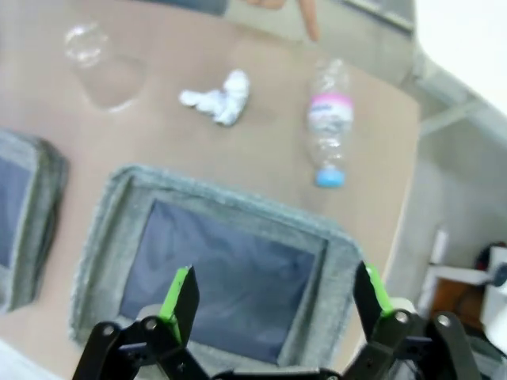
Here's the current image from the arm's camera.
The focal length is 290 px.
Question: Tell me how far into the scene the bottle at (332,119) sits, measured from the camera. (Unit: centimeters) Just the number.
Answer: 33.3

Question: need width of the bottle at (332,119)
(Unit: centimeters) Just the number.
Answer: 5.8

